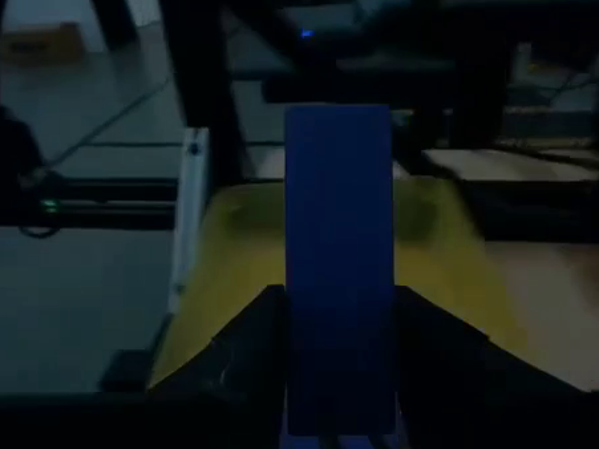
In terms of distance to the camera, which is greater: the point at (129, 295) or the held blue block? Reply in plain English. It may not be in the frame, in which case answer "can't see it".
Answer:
The point at (129, 295) is further away.
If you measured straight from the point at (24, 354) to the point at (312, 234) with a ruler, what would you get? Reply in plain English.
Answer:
It comes to 158.7 cm.
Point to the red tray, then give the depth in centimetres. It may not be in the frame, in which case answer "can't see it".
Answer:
can't see it
